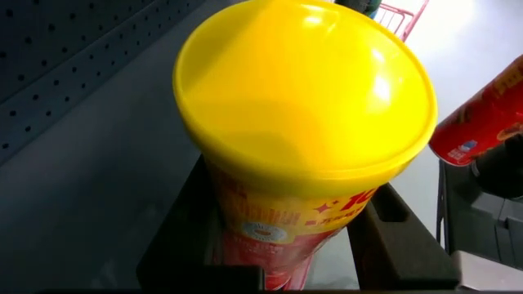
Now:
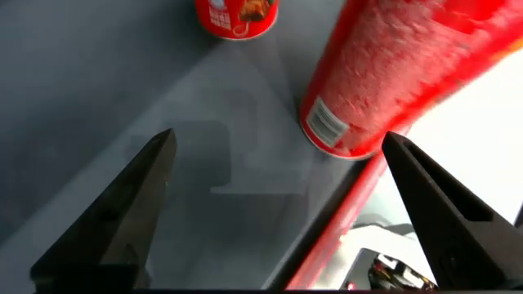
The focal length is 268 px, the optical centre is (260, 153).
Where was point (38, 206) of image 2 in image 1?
out of view
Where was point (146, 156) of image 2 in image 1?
on the gripper
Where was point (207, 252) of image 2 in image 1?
out of view
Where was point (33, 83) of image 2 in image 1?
out of view
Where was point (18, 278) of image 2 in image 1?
out of view
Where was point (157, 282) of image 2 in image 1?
out of view
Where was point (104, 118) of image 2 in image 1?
out of view
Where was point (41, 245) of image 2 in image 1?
out of view
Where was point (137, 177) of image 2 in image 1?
on the gripper
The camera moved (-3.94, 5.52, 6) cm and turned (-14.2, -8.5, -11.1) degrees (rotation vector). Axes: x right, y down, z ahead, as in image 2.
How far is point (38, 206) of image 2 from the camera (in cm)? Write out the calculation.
Same point in image 1: out of view, so can't triangulate
Depth by eye ~ 17.0 cm
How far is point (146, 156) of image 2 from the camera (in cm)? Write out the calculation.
Same point in image 1: it moves with the camera, so can't triangulate
Depth by eye ~ 10.3 cm
